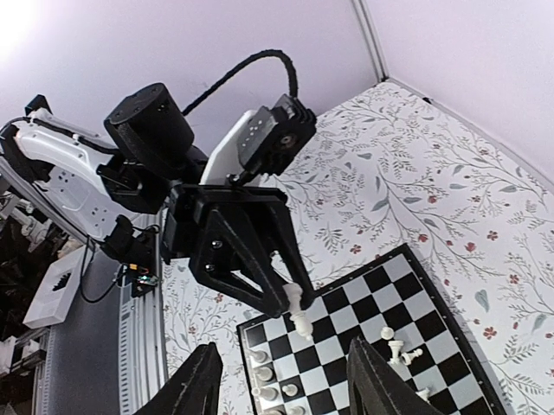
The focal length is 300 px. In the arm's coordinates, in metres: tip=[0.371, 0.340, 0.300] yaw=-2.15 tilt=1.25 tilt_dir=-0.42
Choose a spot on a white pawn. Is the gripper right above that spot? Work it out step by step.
White pawn: pixel (407, 356)
Going straight down, the gripper lands at: (388, 401)
Error right in the image ~ 0.033 m
Error up in the image ~ 0.045 m
Image right, in the arm's axes = (cos(yaw), sin(yaw)) = (cos(-2.15), sin(-2.15)) = (-0.547, -0.837)
Image up, in the arm's axes = (-sin(yaw), cos(yaw)) = (0.837, -0.547)
Move = error right * image right + error up * image up = 0.033 * (-0.547, -0.837) + 0.045 * (0.837, -0.547) = (0.020, -0.052) m
Goal = tip + move = (0.371, 0.340) + (0.020, -0.052) = (0.391, 0.288) m
Length of the move = sqrt(0.020**2 + (-0.052)**2) = 0.056 m
Lined up (within 0.02 m)? 0.056 >= 0.02, so no
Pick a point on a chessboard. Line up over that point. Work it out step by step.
Chessboard: pixel (389, 293)
Going straight down, the gripper lands at: (388, 401)
Error right in the image ~ 0.028 m
Error up in the image ~ 0.136 m
Image right, in the arm's axes = (cos(yaw), sin(yaw)) = (cos(-2.15), sin(-2.15)) = (-0.547, -0.837)
Image up, in the arm's axes = (-sin(yaw), cos(yaw)) = (0.837, -0.547)
Move = error right * image right + error up * image up = 0.028 * (-0.547, -0.837) + 0.136 * (0.837, -0.547) = (0.099, -0.098) m
Goal = tip + move = (0.371, 0.340) + (0.099, -0.098) = (0.470, 0.242) m
Length of the move = sqrt(0.099**2 + (-0.098)**2) = 0.139 m
Already lined up (within 0.02 m)? 0.139 >= 0.02, so no
